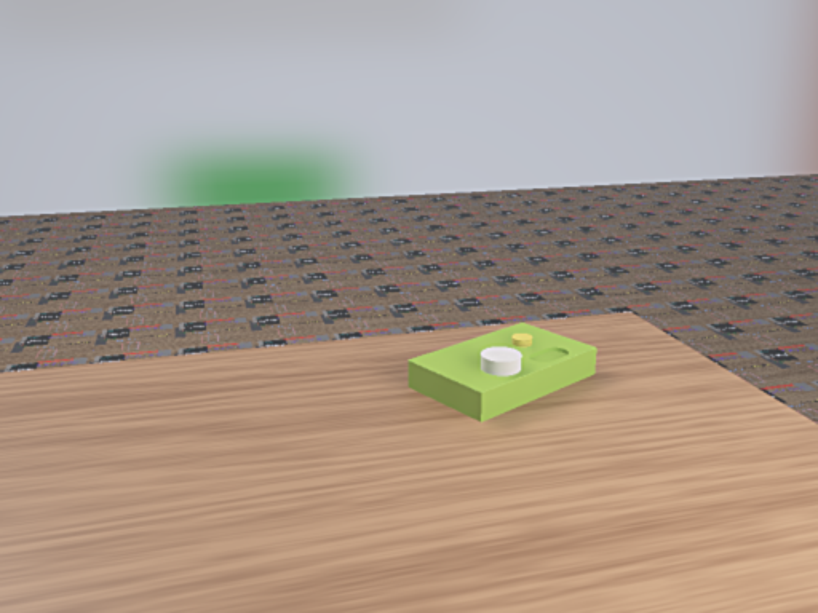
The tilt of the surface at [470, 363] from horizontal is 0 degrees.
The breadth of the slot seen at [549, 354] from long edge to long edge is 24 mm.
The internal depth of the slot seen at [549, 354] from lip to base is 4 mm.
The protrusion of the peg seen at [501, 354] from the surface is 13 mm.
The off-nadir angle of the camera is 71 degrees.
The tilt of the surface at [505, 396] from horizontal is 90 degrees.
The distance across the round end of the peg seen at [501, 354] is 36 mm.
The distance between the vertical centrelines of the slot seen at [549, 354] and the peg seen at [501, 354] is 58 mm.
